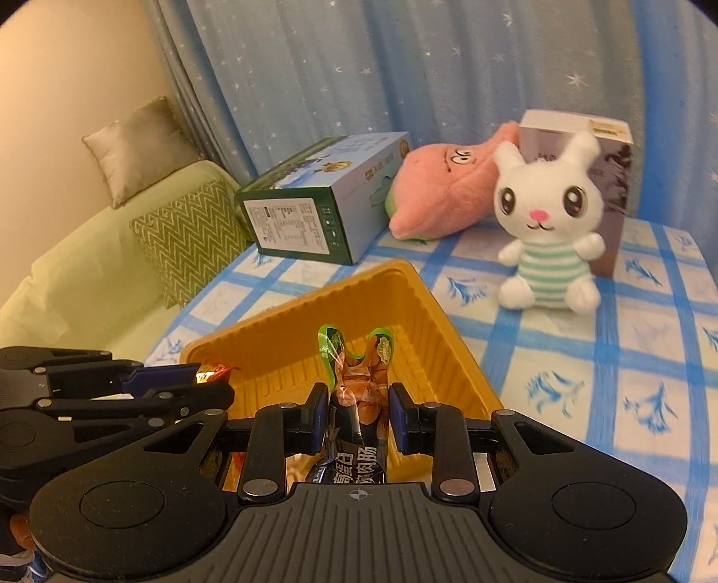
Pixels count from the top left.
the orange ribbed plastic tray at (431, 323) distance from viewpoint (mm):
288
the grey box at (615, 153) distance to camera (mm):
245
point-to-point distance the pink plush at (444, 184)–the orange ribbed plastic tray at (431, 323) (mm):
224
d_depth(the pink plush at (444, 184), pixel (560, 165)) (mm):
148
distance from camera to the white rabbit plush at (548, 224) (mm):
281
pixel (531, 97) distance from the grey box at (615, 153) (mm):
294
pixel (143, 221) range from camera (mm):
1025
